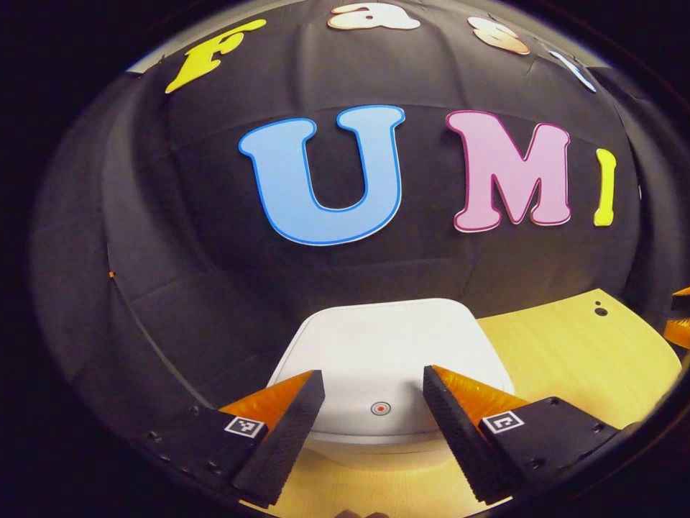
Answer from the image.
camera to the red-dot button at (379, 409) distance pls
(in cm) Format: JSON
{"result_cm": 14.1}
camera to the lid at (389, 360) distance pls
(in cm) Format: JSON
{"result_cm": 19.7}
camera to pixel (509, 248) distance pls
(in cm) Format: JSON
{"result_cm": 45.2}
